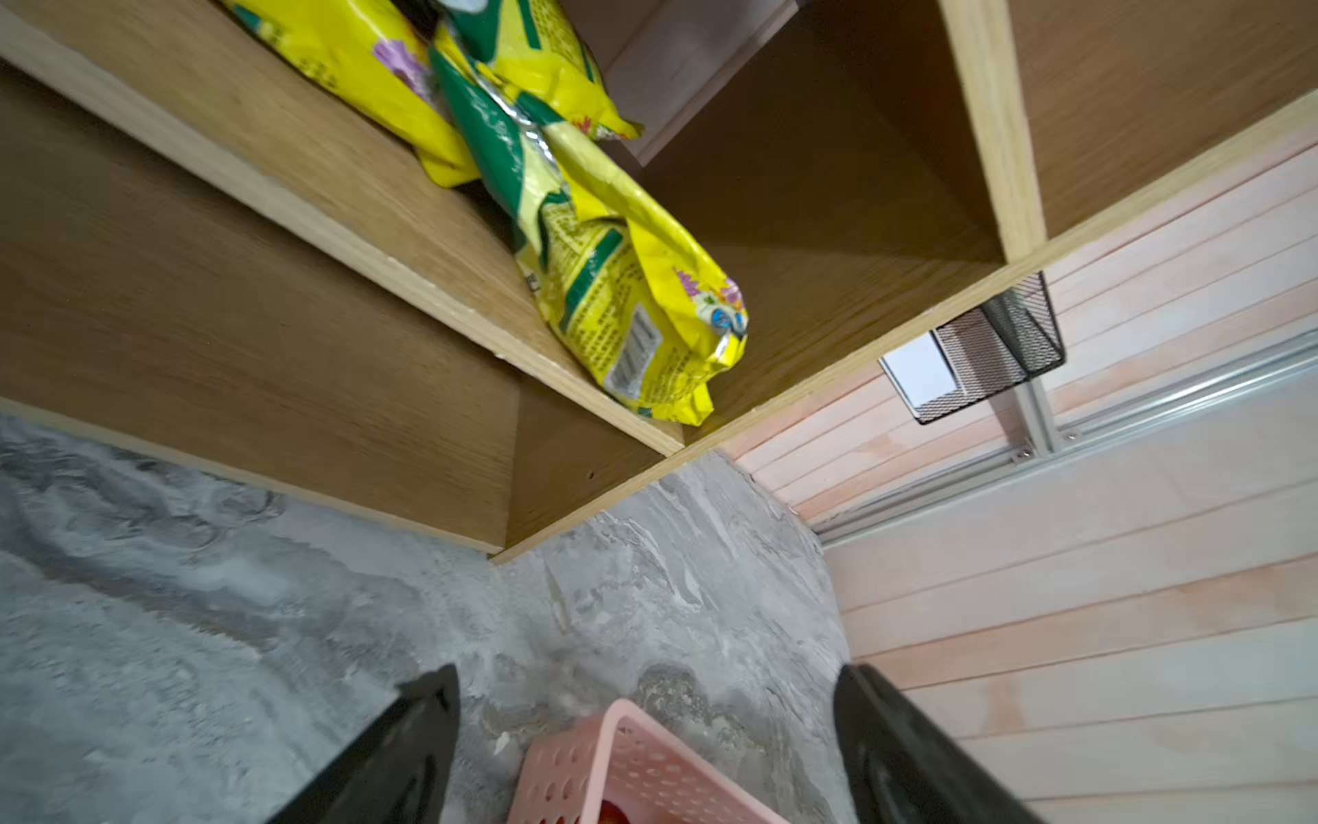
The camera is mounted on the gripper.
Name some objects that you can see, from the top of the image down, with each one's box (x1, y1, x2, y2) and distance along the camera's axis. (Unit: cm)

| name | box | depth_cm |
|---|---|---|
| yellow green snack bag | [222, 0, 478, 187] | 12.9 |
| yellow green snack bag | [450, 0, 641, 140] | 15.9 |
| wooden shelf | [0, 0, 1318, 561] | 24.0 |
| yellow green snack bag | [431, 26, 747, 425] | 14.2 |
| pink plastic basket | [508, 700, 787, 824] | 26.9 |

